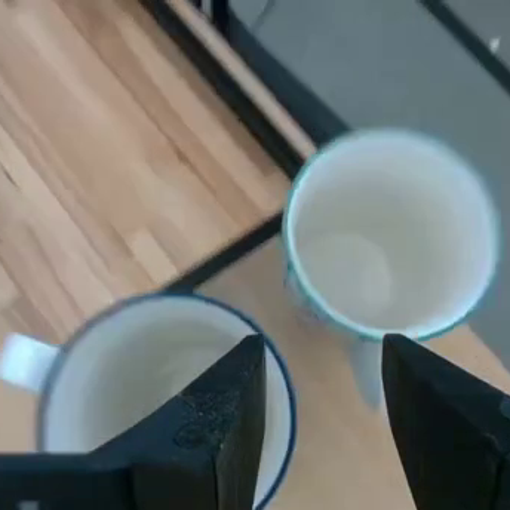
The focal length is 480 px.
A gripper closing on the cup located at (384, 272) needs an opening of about 8 cm.
